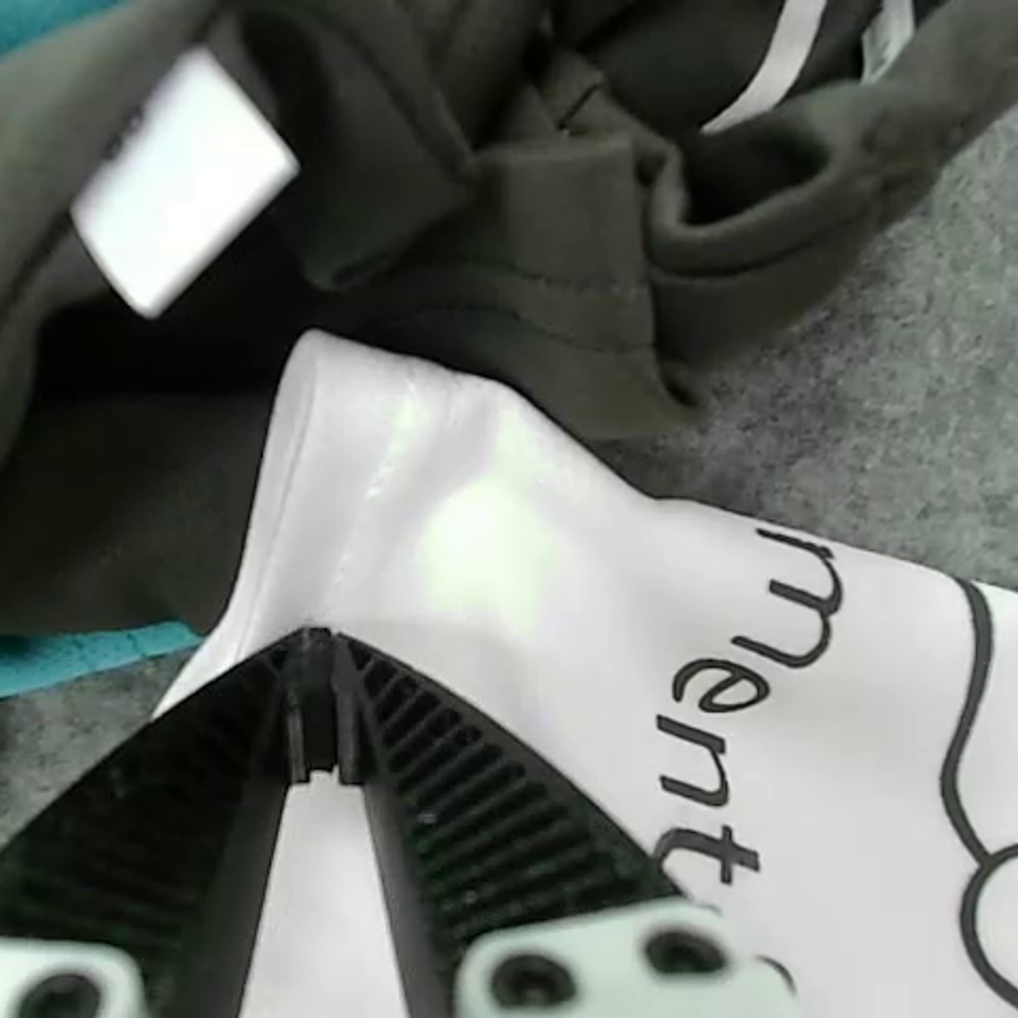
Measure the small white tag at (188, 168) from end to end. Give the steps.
Physical size ≈ 1.6 cm
Edges: (96, 262), (252, 103)
Size in the image = sqrt((252 - 96)^2 + (262 - 103)^2) = 223 px
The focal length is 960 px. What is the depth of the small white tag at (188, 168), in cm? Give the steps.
Depth = focal length * physical size / size in the image = 960 * 1.6 / 223 = 6.9 cm
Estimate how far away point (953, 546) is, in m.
0.15
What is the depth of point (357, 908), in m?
0.14
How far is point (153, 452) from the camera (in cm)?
11.4
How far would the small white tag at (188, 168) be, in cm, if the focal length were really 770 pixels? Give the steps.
Depth = focal length * physical size / size in the image = 770 * 1.6 / 223 = 5.5 cm
